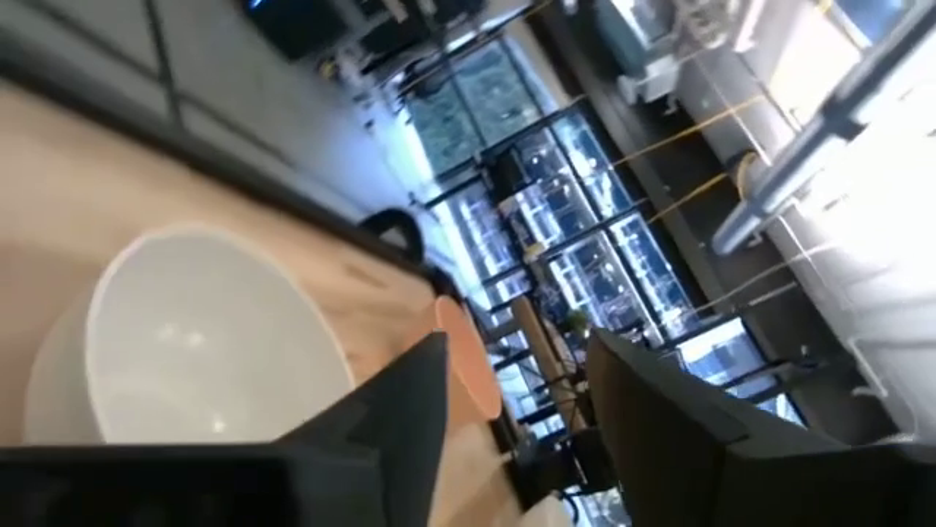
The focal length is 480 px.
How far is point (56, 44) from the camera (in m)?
1.42
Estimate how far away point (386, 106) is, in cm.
429.0
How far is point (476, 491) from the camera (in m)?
0.57
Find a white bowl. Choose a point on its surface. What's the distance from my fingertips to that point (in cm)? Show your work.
Where the fingertips would meet: pixel (516, 351), depth ≈ 11.0 cm
White bowl: pixel (190, 357), depth ≈ 26.6 cm
Forward = object depth - fingertip depth = 26.6 - 11.0 = 15.6 cm
Right of the fingertips ≈ -16.9 cm
Down from the fingertips ≈ 3.1 cm
Total distance = √(forward² + right² + down²) = √(15.6² + (-16.9)² + 3.1²) = 23.2 cm
